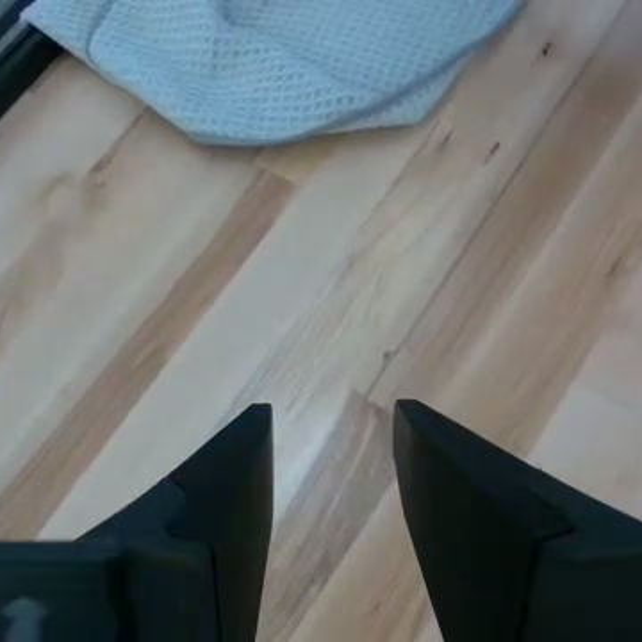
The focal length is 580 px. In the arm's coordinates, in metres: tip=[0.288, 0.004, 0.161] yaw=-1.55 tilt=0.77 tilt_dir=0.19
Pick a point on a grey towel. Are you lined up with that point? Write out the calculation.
Grey towel: at (271, 63)
Spot straight below the gripper: (360, 516)
Gap right in the picture ≈ -0.038 m
Gap up in the picture ≈ 0.271 m
Picture right, in the arm's axes = (cos(yaw), sin(yaw)) = (cos(-1.55), sin(-1.55)) = (0.021, -1.000)
Picture up, in the arm's axes = (-sin(yaw), cos(yaw)) = (1.000, 0.021)
Move = gap right · picture right + gap up · picture up = -0.038 · (0.021, -1.000) + 0.271 · (1.000, 0.021) = (0.270, 0.044) m
Goal = tip + move = (0.288, 0.004) + (0.270, 0.044) = (0.558, 0.048) m
Length of the move = √(0.270² + 0.044²) = 0.274 m
Lined up (within 0.02 m)? 0.274 ≥ 0.02, so no
